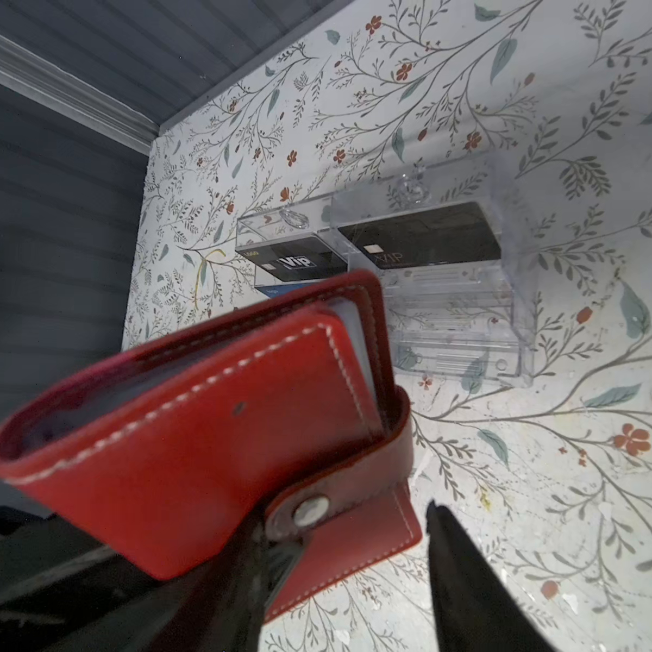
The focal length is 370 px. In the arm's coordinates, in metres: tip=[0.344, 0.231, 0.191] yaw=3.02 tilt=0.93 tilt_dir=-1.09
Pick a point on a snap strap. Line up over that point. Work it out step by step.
Snap strap: pixel (310, 511)
Where the gripper would land: (375, 515)
Gap right in the picture ≈ -0.006 m
Gap up in the picture ≈ 0.004 m
Picture right, in the arm's axes = (cos(yaw), sin(yaw)) = (cos(3.02), sin(3.02)) = (-0.993, 0.121)
Picture up, in the arm's axes = (-sin(yaw), cos(yaw)) = (-0.121, -0.993)
Move = gap right * picture right + gap up * picture up = -0.006 * (-0.993, 0.121) + 0.004 * (-0.121, -0.993) = (0.005, -0.005) m
Target = tip + move = (0.344, 0.231) + (0.005, -0.005) = (0.349, 0.226) m
Length of the move = sqrt(0.005^2 + (-0.005)^2) = 0.007 m
Lined up to begin with (within 0.02 m)? 0.007 < 0.02, so yes
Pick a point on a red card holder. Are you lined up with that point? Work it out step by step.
Red card holder: pixel (215, 451)
Where the gripper would land: (375, 515)
Gap right in the picture ≈ -0.004 m
Gap up in the picture ≈ 0.020 m
Picture right, in the arm's axes = (cos(yaw), sin(yaw)) = (cos(3.02), sin(3.02)) = (-0.993, 0.121)
Picture up, in the arm's axes = (-sin(yaw), cos(yaw)) = (-0.121, -0.993)
Move = gap right * picture right + gap up * picture up = -0.004 * (-0.993, 0.121) + 0.020 * (-0.121, -0.993) = (0.002, -0.020) m
Target = tip + move = (0.344, 0.231) + (0.002, -0.020) = (0.346, 0.211) m
Length of the move = sqrt(0.002^2 + (-0.020)^2) = 0.02010 m
Lined up (within 0.02 m)? 0.02010 >= 0.02, so no
